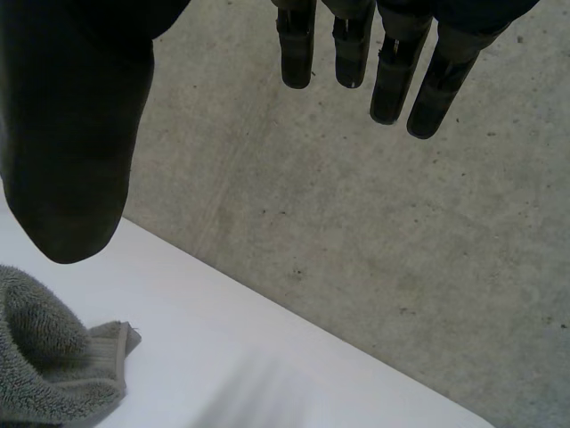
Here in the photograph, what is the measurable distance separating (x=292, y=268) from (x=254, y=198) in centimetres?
15.6

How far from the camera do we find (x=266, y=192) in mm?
681

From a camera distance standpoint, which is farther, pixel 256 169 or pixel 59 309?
pixel 256 169

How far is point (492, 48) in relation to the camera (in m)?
0.566

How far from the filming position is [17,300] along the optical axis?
0.241 meters

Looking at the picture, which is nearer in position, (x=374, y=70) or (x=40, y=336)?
(x=40, y=336)

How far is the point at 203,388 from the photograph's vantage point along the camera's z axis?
1.339 ft

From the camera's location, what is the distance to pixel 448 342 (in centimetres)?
61.9

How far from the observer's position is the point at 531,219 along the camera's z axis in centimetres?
57.2

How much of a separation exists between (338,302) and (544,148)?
0.430 meters

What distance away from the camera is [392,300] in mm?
638

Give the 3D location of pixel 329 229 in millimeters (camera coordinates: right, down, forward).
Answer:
(88, 34, 657)

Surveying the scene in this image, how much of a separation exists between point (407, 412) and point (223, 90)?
0.646m

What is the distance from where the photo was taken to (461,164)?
59.2 cm

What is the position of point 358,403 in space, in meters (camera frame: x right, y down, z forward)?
(0.112, 0.280, 0.507)

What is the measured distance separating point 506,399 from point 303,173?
1.742ft

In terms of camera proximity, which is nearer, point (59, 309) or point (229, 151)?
point (59, 309)

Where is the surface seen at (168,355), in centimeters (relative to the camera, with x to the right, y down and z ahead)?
(-14.0, 17.9, 43.3)

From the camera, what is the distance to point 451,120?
0.590m

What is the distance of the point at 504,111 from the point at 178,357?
61.8cm

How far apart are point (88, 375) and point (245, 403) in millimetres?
184
